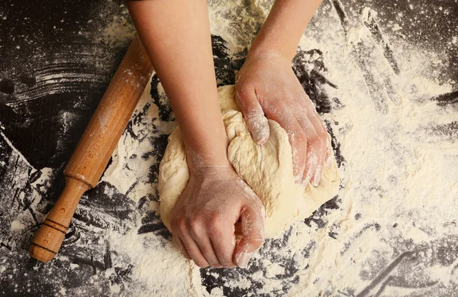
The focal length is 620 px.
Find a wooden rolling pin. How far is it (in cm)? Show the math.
Location: (95, 147)
Edge pixels: (38, 259), (143, 50)
Size in the image = √((143 - 38)² + (259 - 50)²) = 234 px
True size ≈ 28.0 cm
Depth = focal length · true size / size in the image = 620 · 28.0 / 234 = 74.2 cm
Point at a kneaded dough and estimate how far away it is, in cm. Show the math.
Location: (252, 169)
Edge pixels: (166, 150), (337, 191)
Size in the image = √((337 - 166)² + (191 - 150)²) = 176 px
True size ≈ 20.6 cm
Depth = focal length · true size / size in the image = 620 · 20.6 / 176 = 72.6 cm
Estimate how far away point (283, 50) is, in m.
0.783
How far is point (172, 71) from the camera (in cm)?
65.4
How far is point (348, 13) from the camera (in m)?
0.862
